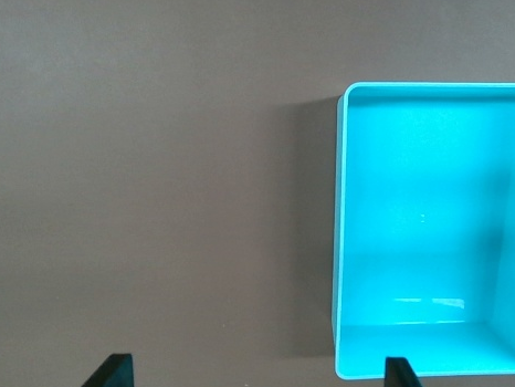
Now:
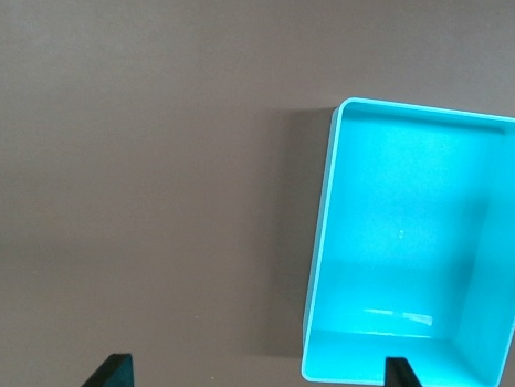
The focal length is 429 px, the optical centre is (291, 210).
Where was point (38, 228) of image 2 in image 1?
[55, 253]
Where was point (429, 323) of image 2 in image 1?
[462, 306]
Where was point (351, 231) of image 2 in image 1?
[371, 221]
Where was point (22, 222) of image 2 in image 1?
[39, 249]
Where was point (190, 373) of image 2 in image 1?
[223, 382]
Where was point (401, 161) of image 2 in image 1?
[414, 143]
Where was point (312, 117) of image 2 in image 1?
[317, 109]
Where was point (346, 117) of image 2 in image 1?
[352, 104]
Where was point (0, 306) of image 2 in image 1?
[28, 335]
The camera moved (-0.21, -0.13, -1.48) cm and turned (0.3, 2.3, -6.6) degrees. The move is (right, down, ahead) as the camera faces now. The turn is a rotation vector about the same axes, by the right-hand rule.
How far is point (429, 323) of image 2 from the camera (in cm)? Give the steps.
Same point in image 1: (462, 306)
Lens distortion: small
Corrected for the turn = (462, 306) rotated by (-0.3, -2.3, 6.6) degrees = (431, 325)
Shift in x = 431 − 429 = 2 px, too small to triangulate
Estimated depth ≈ 58.5 cm
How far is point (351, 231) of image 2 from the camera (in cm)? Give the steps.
Same point in image 1: (371, 221)
Lens distortion: small
Corrected for the turn = (371, 221) rotated by (-0.3, -2.3, 6.6) degrees = (351, 231)
Shift in x = 351 − 351 = 0 px, too small to triangulate
Estimated depth ≈ 55.1 cm
